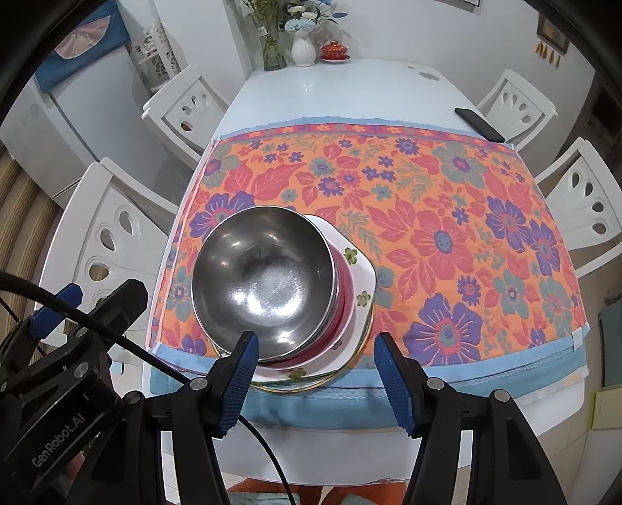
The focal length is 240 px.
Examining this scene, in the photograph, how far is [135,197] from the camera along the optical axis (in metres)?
0.392

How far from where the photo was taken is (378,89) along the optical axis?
20.73 inches

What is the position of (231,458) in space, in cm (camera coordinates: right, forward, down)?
(-10.3, 22.8, 23.3)

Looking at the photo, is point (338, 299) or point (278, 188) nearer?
point (338, 299)

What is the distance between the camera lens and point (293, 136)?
428 mm

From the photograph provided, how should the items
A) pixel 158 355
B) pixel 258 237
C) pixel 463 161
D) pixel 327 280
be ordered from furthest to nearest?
pixel 463 161 → pixel 158 355 → pixel 258 237 → pixel 327 280

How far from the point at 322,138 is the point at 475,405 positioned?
479 mm

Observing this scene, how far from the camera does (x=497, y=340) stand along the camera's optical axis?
0.244 meters

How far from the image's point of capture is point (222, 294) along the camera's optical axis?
0.192 metres

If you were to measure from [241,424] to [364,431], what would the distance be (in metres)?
0.148

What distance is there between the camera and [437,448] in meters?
0.048

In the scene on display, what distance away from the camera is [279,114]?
1.608 feet

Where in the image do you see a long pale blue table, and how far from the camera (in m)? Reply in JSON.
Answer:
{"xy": [342, 89], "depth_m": 0.535}

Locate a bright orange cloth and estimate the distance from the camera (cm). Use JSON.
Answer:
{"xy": [447, 201], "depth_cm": 33.6}

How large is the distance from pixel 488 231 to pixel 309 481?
44.2 cm

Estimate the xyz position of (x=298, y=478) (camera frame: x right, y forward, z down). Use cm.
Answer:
(-1.7, 21.3, 24.6)

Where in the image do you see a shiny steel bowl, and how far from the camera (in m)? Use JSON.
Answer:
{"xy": [264, 279], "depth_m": 0.200}

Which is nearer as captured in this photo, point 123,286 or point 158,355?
point 123,286

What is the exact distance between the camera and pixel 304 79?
23.42 inches

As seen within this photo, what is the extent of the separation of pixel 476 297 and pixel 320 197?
273mm

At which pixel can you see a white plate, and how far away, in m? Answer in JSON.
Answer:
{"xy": [364, 284], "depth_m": 0.247}
